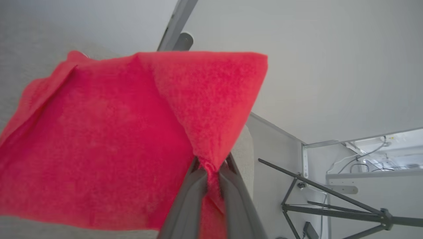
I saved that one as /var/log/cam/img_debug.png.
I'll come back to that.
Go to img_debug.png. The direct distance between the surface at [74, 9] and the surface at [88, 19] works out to 31 millimeters.
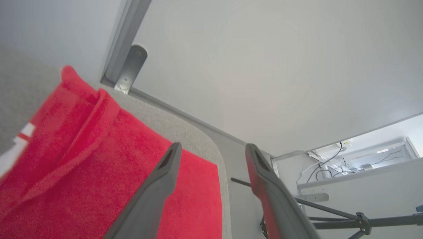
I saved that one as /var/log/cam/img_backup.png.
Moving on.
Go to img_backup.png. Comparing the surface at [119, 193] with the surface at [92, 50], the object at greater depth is the surface at [92, 50].
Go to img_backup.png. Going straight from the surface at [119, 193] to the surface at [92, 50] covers 334 millimeters.
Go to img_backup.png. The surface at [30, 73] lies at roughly 167 millimeters from the camera.
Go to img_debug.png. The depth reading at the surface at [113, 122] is 154 millimeters.
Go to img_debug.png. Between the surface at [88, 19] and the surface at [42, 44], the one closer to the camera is the surface at [42, 44].
